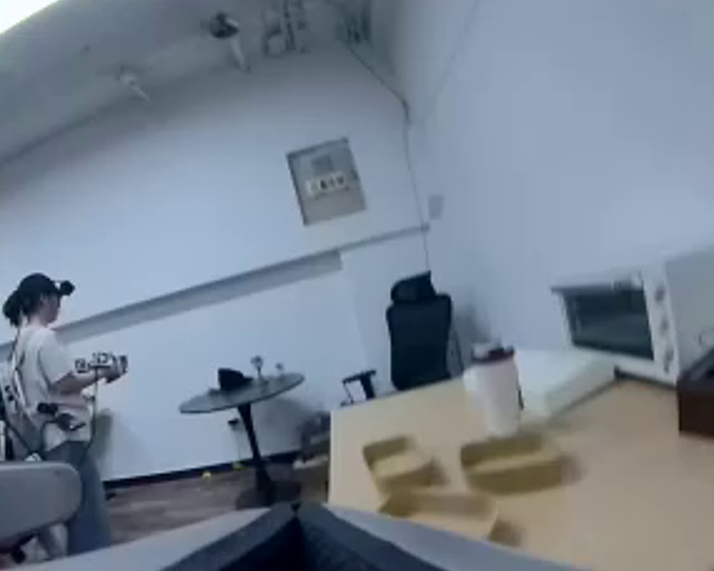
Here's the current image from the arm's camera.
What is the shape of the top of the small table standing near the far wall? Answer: Round
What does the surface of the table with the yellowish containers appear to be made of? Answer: It appears to be made of light-coloured wood or a wood-like laminate.
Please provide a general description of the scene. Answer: The photo shows a tilted view of a room with pale walls, in which a person wearing a dark cap stands at the left holding a device. A table at the right holds several shallow yellowish containers, a white bottle and a toaster oven. A dark office chair and a smaller table stand in the background.
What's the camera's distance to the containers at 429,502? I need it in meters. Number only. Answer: 0.51
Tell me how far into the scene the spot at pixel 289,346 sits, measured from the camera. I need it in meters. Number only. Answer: 2.72
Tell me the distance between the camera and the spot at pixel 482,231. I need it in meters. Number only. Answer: 2.11
